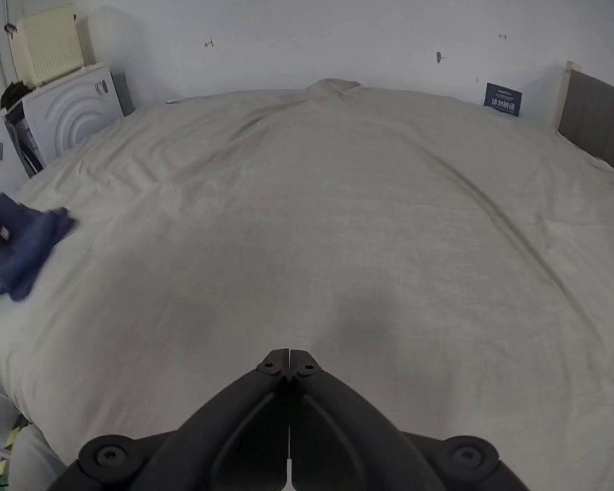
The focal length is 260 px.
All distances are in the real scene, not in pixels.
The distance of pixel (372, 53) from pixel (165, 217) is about 96.5 cm.
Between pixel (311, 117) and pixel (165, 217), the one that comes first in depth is pixel (165, 217).
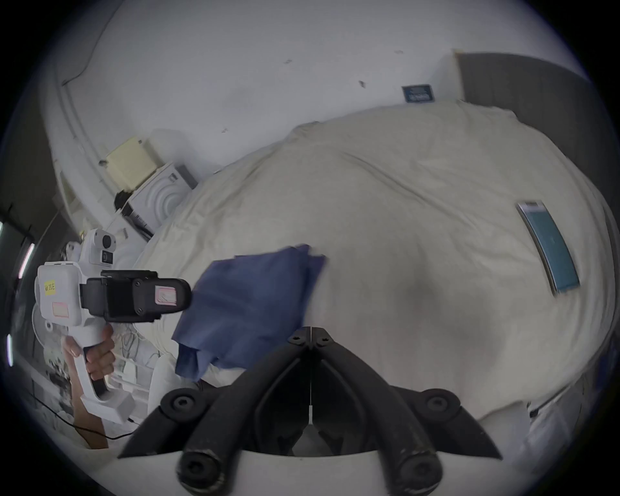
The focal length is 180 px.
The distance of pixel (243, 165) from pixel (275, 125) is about 39.1 cm.
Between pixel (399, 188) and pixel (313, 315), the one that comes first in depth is pixel (313, 315).
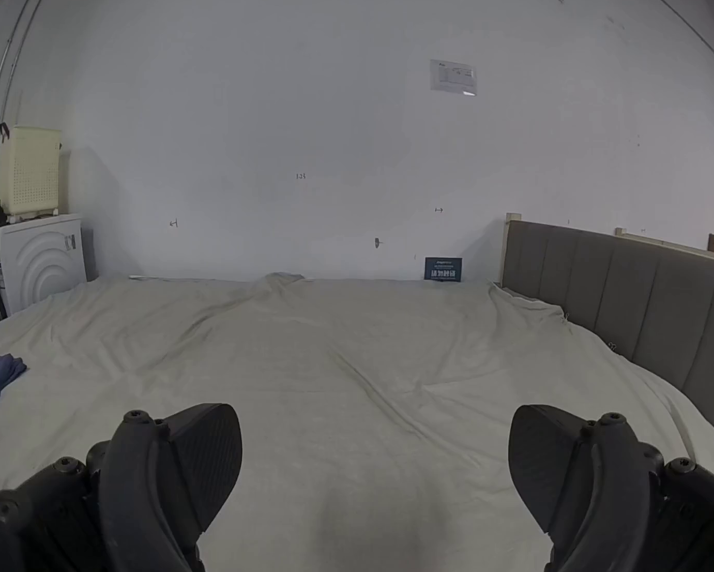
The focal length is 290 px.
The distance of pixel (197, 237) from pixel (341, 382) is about 108.8 cm.
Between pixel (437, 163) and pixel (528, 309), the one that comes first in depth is pixel (528, 309).
